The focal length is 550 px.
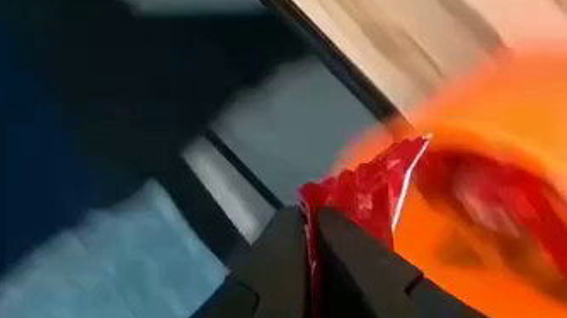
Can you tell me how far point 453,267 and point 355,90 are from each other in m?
0.155

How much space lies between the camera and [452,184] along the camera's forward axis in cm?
26.9

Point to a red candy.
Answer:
[370, 198]

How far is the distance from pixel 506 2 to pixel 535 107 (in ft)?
0.281

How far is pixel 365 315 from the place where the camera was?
70 mm

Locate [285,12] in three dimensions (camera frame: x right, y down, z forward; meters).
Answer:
(0.001, -0.109, 0.406)

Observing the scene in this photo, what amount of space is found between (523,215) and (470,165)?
40mm

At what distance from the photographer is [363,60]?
1.274 ft

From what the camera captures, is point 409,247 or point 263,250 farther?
point 409,247

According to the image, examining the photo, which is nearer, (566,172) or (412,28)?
(566,172)

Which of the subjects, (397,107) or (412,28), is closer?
(412,28)

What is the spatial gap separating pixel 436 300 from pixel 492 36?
28.5cm

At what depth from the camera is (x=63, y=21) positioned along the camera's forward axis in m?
0.551

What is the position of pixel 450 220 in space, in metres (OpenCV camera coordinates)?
(0.090, 0.033, 0.304)

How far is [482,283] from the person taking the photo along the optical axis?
298 millimetres

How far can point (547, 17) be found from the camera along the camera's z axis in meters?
0.297

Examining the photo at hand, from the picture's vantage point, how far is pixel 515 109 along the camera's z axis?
245 mm

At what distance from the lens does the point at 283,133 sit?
192.0cm
